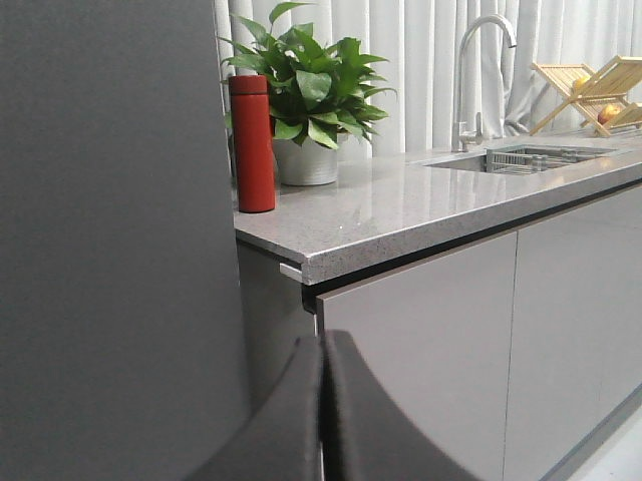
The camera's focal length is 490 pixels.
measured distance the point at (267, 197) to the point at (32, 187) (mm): 510
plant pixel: (310, 86)
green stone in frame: no
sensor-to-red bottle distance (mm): 884
